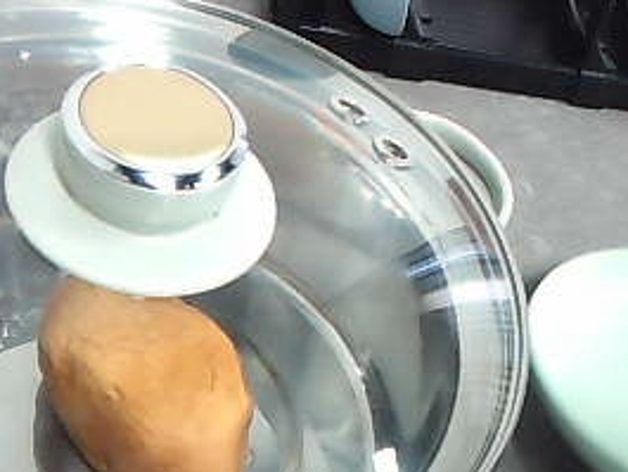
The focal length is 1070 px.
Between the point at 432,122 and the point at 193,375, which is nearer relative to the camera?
the point at 193,375

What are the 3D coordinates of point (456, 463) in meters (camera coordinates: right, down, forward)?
(0.042, 0.067, 0.311)

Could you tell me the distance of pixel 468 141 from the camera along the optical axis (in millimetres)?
424

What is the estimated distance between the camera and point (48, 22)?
389 millimetres

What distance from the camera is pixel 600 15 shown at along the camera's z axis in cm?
64.8

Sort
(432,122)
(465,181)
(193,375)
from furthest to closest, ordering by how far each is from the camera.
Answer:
(432,122)
(465,181)
(193,375)

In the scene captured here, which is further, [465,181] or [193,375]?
[465,181]

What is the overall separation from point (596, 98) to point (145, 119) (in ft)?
1.484

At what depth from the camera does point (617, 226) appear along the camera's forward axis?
60.7 centimetres

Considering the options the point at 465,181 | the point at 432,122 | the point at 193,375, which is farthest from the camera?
the point at 432,122

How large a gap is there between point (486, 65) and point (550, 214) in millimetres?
107

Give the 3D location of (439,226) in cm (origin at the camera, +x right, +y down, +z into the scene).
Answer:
(4.3, -0.3, 37.2)

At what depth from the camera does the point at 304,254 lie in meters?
0.429

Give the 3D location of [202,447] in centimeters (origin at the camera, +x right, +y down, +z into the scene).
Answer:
(-3.5, 6.6, 34.0)

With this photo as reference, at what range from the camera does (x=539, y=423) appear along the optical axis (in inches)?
19.64

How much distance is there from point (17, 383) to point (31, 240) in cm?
14.2

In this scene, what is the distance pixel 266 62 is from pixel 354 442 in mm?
144

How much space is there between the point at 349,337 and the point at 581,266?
165 millimetres

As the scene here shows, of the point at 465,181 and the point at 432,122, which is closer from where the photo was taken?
the point at 465,181

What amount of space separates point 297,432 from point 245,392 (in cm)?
7.0

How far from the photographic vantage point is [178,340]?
1.162ft

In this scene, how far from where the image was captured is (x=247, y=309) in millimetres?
440

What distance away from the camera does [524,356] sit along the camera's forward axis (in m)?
0.328
